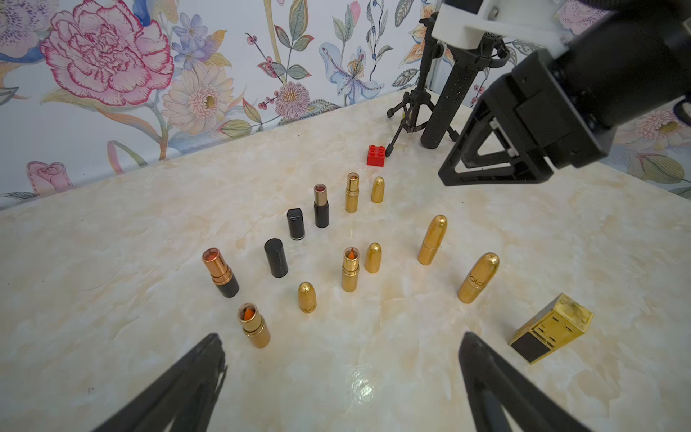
> Quick one: lateral offset from the jaws to the black cap?
A: right: 74 millimeters
B: left: 74 millimeters
B
> Horizontal and vertical move so the jaws point at the microphone?
A: left: 185 millimeters and up: 55 millimeters
B: left: 185 millimeters and down: 55 millimeters
C: right: 185 millimeters and down: 55 millimeters
D: right: 185 millimeters and up: 55 millimeters
D
> Determine the left-right offset of the opened gold lipstick seen at (254, 326) from the fingertips.
A: left: 76 millimeters
B: right: 76 millimeters
A
> Left of the end effector or right of it, where's the square gold-and-black lipstick seen at (549, 328)?
A: right
B: left
A
> Along the gripper's forward direction, how far do the fingertips have left to the opened gold lipstick seen at (254, 326)?
A: 84 millimeters
B: 148 millimeters
C: 461 millimeters
D: 261 millimeters
A
